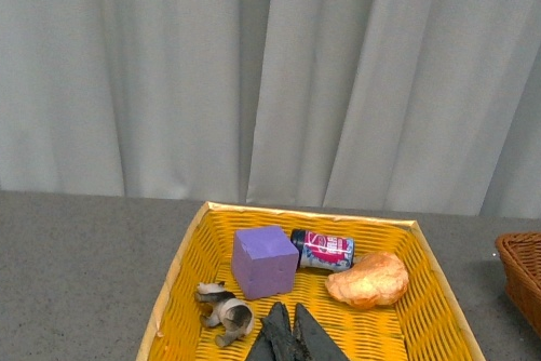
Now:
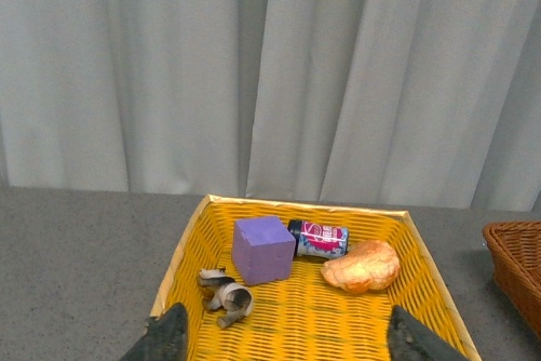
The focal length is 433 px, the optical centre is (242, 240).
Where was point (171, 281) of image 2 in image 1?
[166, 299]
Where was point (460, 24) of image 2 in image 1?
[473, 24]
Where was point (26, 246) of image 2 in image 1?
[16, 256]
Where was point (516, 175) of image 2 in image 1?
[528, 181]
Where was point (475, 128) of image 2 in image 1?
[486, 132]
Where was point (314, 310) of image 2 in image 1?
hidden
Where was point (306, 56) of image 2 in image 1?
[310, 57]
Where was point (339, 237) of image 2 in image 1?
[344, 248]
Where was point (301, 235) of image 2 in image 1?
[305, 245]
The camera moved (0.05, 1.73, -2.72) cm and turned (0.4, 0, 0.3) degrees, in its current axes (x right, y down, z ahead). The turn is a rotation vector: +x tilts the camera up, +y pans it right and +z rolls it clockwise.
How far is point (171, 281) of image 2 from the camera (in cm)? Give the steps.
In image 1: (166, 299)
Lens distortion: small
With the camera's turn undone = (166, 299) rotated by (-0.4, 0, -0.3) degrees = (166, 302)
Shift in y = 302 − 281 = 21 px
Pixels from centre = 302 − 240 = 62 px
Depth = (focal length × move down − pixels from centre × move ahead) ÷ shift = (433 × 1.73 − 62 × (-2.72)) ÷ 21 = (749.09 − (-168.64)) ÷ 21 = 917.73 ÷ 21 = 43.7 cm
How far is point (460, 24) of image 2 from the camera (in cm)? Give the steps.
In image 1: (473, 24)
Lens distortion: small
With the camera's turn undone = (473, 24) rotated by (-0.4, 0, -0.3) degrees = (471, 27)
Shift in x = 471 − 460 = 11 px
Pixels from centre = 471 − 242 = 229 px
Depth = (focal length × move right − pixels from centre × move ahead) ÷ shift = (433 × 0.05 − 229 × (-2.72)) ÷ 11 = (21.65 − (-622.88)) ÷ 11 = 644.53 ÷ 11 = 58.6 cm
